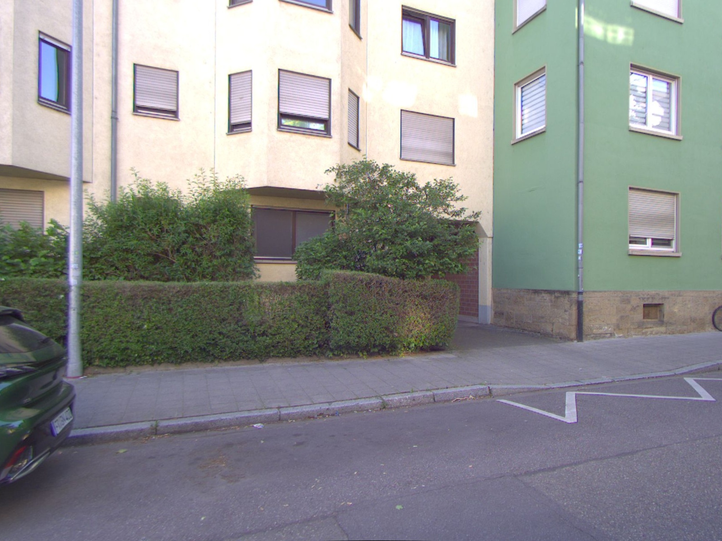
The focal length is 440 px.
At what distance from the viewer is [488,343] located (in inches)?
361

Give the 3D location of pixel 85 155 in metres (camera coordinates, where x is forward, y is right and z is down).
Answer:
(9.26, -5.57, -2.24)

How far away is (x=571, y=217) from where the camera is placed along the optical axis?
33.3ft

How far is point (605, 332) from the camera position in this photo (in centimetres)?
1048

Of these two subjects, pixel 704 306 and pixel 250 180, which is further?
pixel 704 306

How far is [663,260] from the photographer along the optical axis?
447 inches

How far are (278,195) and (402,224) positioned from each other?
3.85 metres

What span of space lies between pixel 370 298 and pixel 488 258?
6.28m

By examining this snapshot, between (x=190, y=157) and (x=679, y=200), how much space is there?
40.8 ft

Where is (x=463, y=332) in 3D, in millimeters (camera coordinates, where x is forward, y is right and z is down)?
(10665, 2494, 1444)

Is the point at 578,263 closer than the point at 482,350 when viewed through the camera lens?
No

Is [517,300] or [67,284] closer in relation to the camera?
[67,284]

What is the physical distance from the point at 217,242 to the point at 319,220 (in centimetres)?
349

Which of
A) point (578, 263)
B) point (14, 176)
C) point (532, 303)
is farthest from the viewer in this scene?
point (532, 303)

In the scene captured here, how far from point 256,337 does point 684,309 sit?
442 inches

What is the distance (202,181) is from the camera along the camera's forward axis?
33.0 feet

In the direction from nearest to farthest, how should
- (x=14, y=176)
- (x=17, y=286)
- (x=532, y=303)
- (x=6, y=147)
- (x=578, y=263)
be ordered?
(x=17, y=286)
(x=6, y=147)
(x=14, y=176)
(x=578, y=263)
(x=532, y=303)

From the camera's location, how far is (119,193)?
9.41 metres

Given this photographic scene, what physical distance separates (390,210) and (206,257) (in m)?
3.57

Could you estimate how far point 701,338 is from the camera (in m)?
10.0

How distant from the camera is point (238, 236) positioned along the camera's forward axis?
878 cm

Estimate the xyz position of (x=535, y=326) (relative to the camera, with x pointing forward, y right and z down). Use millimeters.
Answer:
(11128, 4452, 1366)

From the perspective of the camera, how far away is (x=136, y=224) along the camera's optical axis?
7774mm
